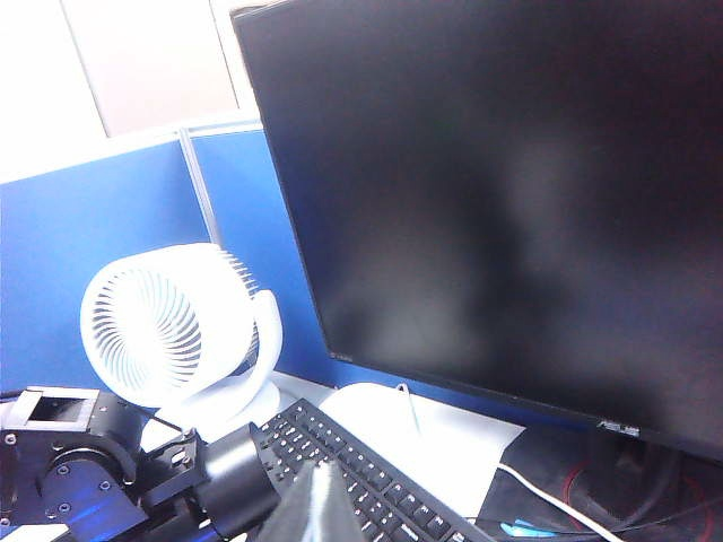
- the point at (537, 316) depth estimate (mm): 392
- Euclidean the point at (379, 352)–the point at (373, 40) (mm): 299
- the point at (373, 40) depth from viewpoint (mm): 387
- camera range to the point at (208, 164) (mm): 818
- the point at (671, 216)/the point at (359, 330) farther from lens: point at (359, 330)
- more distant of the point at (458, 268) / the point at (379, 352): point at (379, 352)
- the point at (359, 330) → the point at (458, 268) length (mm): 158
